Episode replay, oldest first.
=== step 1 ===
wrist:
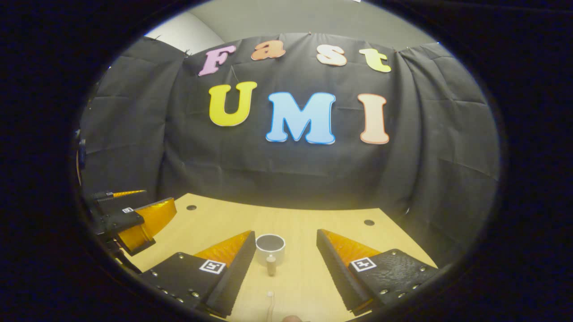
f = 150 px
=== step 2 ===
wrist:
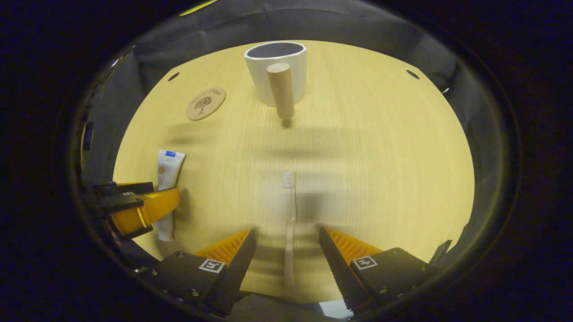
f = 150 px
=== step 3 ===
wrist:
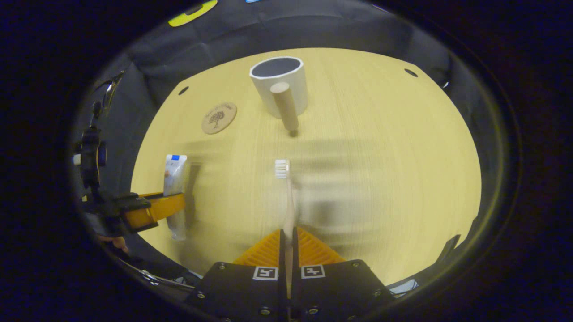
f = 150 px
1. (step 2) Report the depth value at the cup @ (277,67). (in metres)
Approximately 0.099 m
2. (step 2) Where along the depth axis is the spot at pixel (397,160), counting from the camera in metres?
Approximately 0.163 m
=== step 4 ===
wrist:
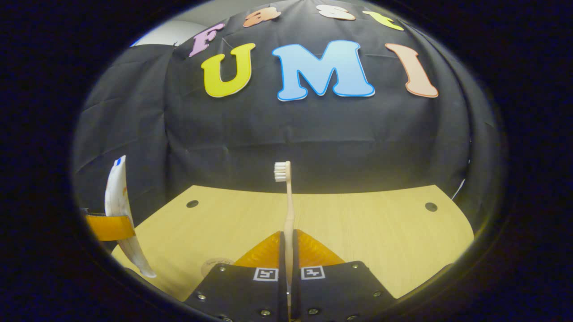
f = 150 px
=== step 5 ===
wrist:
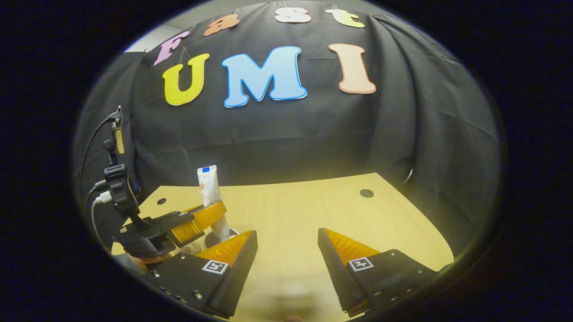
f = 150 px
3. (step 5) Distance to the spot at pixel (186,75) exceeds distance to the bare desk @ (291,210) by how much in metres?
Approximately 0.069 m
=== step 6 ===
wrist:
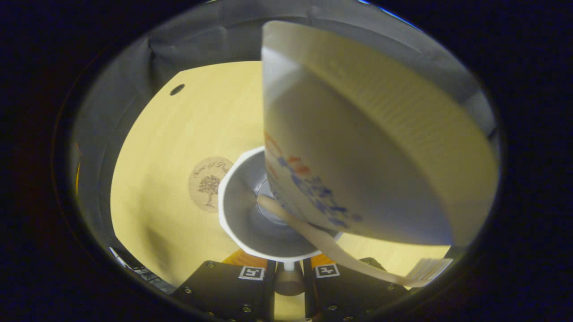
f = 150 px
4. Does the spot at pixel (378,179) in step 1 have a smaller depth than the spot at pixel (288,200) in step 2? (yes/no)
No
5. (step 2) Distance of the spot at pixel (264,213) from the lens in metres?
Approximately 0.160 m
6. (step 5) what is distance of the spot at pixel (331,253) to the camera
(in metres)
Approximately 0.093 m
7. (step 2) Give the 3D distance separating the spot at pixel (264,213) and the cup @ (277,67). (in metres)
Approximately 0.174 m
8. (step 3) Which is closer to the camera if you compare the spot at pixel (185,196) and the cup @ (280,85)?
The cup @ (280,85)
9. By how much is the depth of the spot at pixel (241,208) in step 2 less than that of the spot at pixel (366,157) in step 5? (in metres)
0.442 m
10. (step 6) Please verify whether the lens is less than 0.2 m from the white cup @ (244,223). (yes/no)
Yes
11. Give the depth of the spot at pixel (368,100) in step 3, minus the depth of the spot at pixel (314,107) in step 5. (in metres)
-0.325 m
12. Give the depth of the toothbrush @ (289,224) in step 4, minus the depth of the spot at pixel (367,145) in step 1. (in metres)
-0.536 m
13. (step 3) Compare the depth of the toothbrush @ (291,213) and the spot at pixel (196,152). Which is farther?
The spot at pixel (196,152)
